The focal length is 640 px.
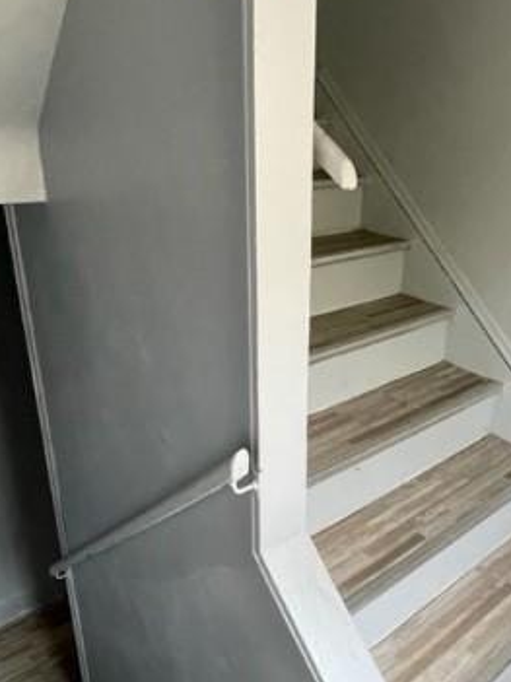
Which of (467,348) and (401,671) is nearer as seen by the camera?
(401,671)

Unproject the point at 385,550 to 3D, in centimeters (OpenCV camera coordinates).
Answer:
(38, 60, 180)

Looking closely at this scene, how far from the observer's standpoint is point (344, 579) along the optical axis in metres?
1.70

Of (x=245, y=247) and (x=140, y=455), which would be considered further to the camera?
(x=140, y=455)

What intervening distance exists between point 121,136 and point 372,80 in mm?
1390

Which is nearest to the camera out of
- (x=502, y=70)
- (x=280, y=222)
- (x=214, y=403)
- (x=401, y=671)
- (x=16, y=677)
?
(x=280, y=222)

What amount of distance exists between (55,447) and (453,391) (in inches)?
55.0

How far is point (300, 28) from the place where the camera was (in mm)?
993

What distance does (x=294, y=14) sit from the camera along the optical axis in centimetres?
98

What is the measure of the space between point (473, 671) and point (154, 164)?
1.51 metres

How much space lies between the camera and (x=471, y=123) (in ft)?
7.06

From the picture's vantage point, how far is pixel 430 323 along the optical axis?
230 cm

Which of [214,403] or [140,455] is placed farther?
[140,455]

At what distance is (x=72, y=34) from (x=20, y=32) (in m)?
0.11

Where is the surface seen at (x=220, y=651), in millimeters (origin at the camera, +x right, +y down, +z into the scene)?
(-76, 768, 1600)

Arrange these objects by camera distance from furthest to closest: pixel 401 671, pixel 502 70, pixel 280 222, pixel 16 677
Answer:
pixel 16 677
pixel 502 70
pixel 401 671
pixel 280 222

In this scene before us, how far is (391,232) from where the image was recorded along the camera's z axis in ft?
8.24

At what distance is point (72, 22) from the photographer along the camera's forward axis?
1.49 m

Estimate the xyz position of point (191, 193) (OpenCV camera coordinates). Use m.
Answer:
(-0.11, -0.28, 1.23)

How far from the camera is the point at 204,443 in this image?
1.41 metres

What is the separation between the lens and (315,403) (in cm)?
211

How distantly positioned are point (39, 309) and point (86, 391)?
35 cm

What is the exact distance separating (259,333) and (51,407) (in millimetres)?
1290
